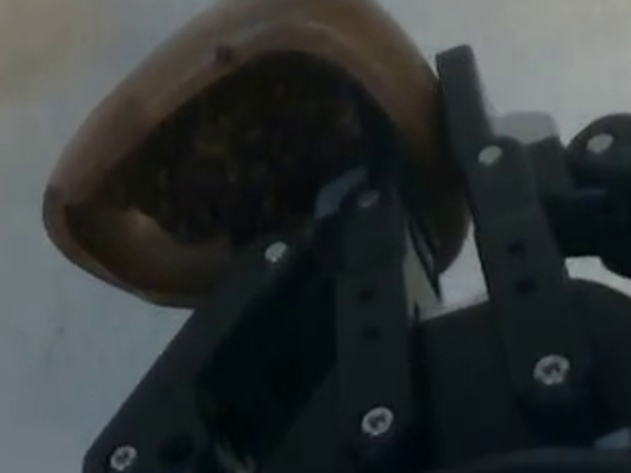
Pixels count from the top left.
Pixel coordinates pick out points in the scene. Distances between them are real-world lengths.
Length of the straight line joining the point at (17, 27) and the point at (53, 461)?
About 20.5 cm.

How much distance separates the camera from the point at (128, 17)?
About 40.5 cm.

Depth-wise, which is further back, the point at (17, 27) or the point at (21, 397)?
The point at (21, 397).

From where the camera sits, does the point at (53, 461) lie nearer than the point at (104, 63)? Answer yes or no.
No.

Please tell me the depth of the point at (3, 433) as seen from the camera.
About 51.5 cm.

